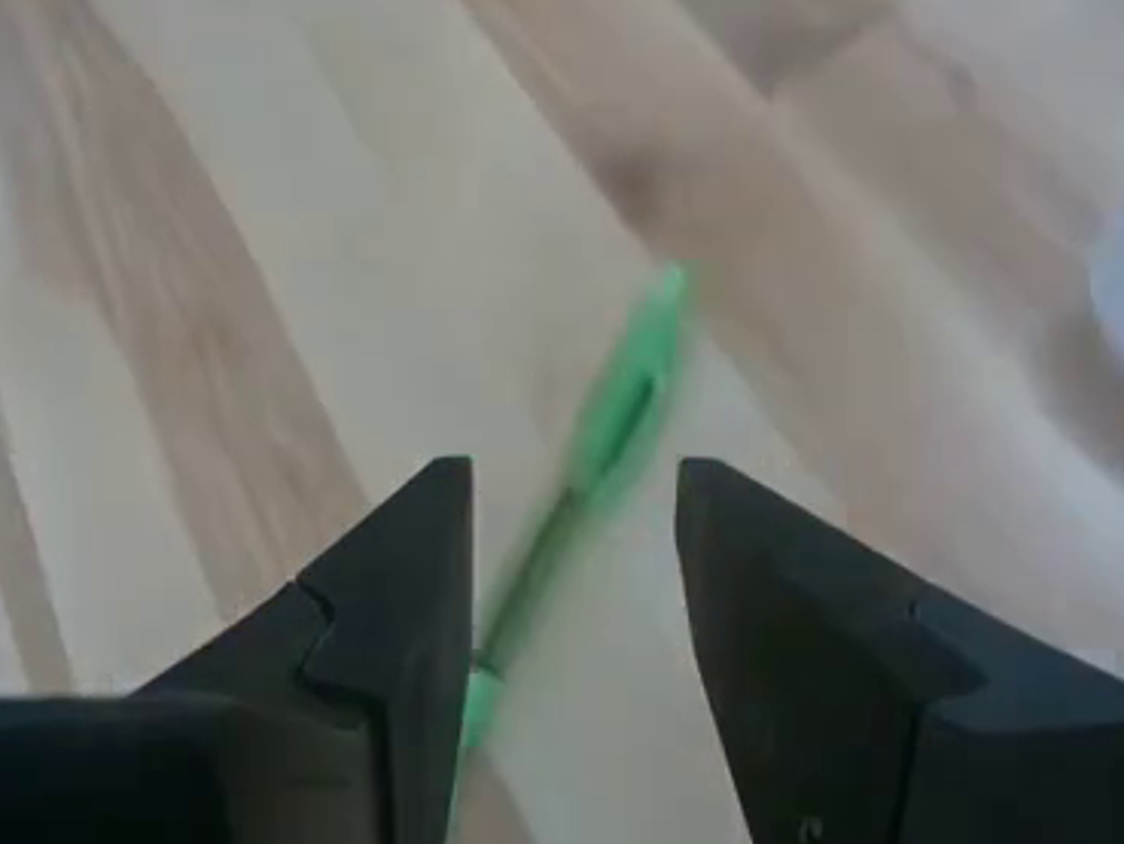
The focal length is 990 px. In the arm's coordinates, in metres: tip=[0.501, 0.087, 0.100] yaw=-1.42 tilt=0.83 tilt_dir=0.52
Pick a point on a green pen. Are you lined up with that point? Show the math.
Green pen: at (601, 458)
Where the gripper would land if it went straight down: (726, 606)
Error right in the image ≈ -0.023 m
Error up in the image ≈ 0.032 m
Image right, in the arm's axes = (cos(yaw), sin(yaw)) = (cos(-1.42), sin(-1.42)) = (0.150, -0.989)
Image up, in the arm's axes = (-sin(yaw), cos(yaw)) = (0.989, 0.150)
Move = error right × image right + error up × image up = -0.023 × (0.150, -0.989) + 0.032 × (0.989, 0.150) = (0.028, 0.028) m
Goal = tip + move = (0.501, 0.087) + (0.028, 0.028) = (0.529, 0.115) m
Distance to move = √(0.028² + 0.028²) = 0.040 m
Lined up (within 0.02 m)? 0.040 ≥ 0.02, so no
